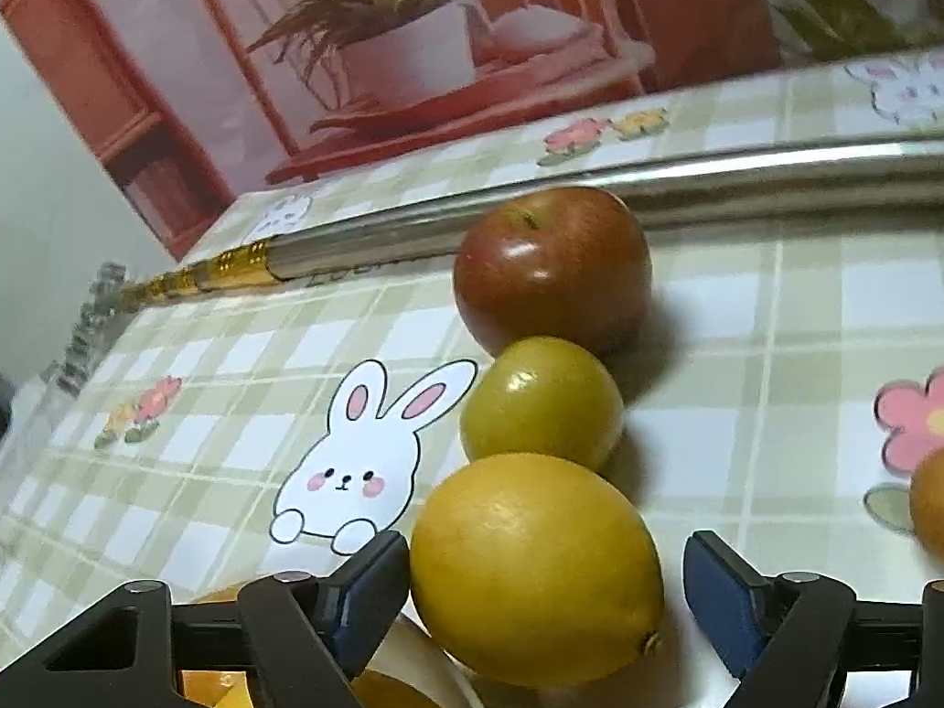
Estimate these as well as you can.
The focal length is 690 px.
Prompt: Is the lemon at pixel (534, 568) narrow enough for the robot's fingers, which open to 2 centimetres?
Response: No

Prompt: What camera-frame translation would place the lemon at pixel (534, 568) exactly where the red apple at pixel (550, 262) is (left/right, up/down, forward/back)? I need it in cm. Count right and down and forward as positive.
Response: (0.3, -7.0, 9.0)

